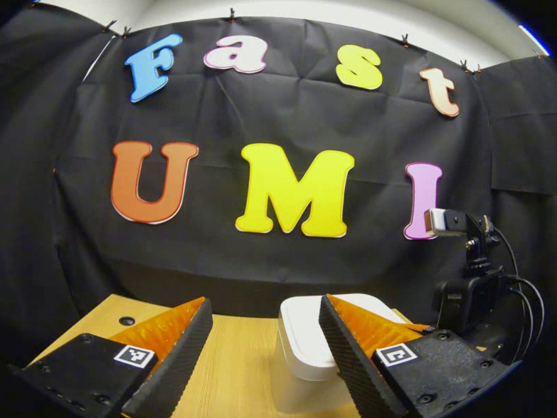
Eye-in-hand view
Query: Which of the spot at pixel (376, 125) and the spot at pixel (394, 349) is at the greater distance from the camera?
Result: the spot at pixel (376, 125)
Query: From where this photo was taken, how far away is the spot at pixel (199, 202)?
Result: 25.6 inches
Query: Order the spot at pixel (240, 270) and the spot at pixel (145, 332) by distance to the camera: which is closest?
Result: the spot at pixel (145, 332)
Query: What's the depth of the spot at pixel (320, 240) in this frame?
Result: 28.3 inches
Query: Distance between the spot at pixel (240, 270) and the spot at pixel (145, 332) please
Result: 24.9 inches
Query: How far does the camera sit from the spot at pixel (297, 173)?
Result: 26.9 inches
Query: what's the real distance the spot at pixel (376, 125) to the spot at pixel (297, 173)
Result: 13.7 inches
